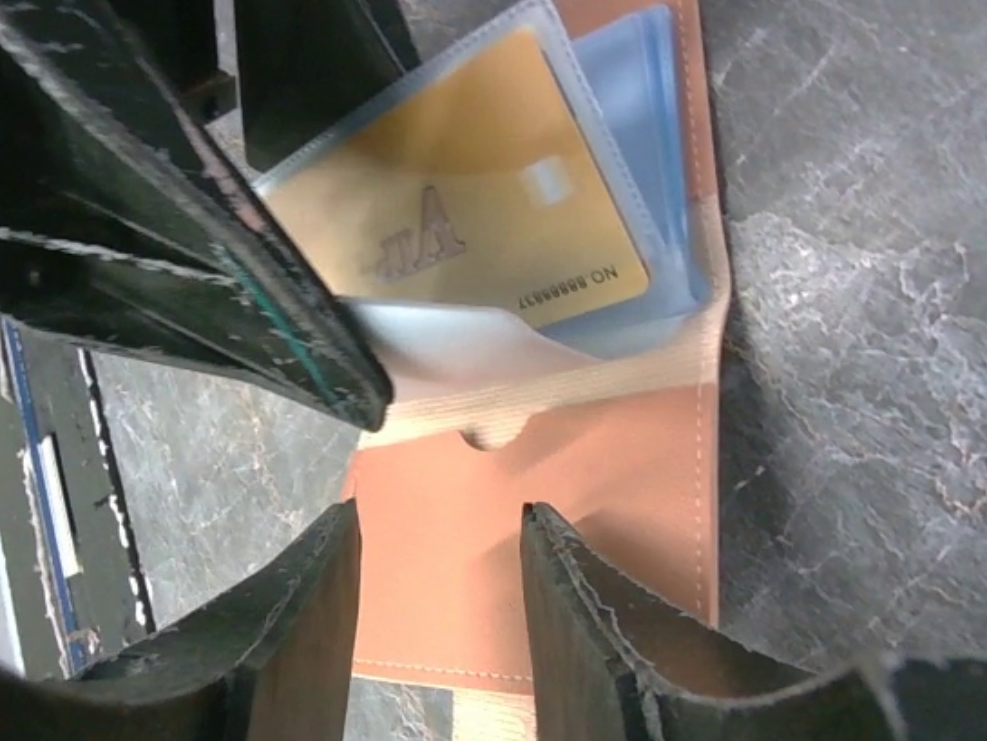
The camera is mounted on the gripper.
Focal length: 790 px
How far is it from the fingertips to the gold-orange card? Answer: 6.5 cm away.
